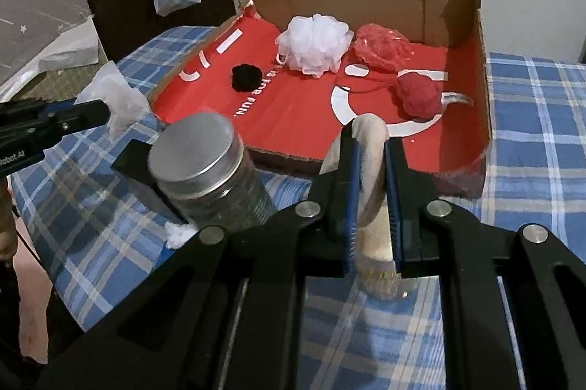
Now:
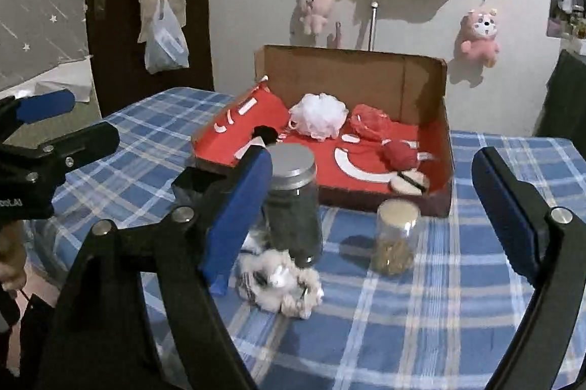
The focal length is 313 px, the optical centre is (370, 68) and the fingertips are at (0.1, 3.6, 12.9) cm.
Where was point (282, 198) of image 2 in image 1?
[193, 205]
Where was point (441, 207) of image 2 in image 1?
[471, 187]
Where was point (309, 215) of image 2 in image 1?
[245, 221]
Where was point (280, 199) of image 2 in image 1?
[192, 206]
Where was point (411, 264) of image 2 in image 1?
[415, 283]
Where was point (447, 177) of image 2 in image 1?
[482, 136]
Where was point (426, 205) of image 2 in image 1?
[447, 184]
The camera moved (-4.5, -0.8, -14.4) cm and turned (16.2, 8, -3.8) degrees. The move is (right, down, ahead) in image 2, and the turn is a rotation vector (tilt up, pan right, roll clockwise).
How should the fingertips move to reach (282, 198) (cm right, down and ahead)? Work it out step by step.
Same point in image 1: (193, 205)
Lens distortion: too large to triangulate
Depth ≈ 24.2 cm
Right of the camera ≈ -7.5 cm
Down from the camera ≈ 11.1 cm
Offset = (right, down, depth) - fingertips = (-7.5, 11.1, 24.2) - (0.1, 3.6, 12.9) = (-7.6, 7.5, 11.3) cm
Between the fingers? no
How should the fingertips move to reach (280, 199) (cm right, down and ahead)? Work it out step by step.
Same point in image 1: (192, 206)
Lens distortion: too large to triangulate
Depth ≈ 24.2 cm
Right of the camera ≈ -7.7 cm
Down from the camera ≈ 11.2 cm
Offset = (right, down, depth) - fingertips = (-7.7, 11.2, 24.2) - (0.1, 3.6, 12.9) = (-7.8, 7.6, 11.3) cm
Between the fingers? no
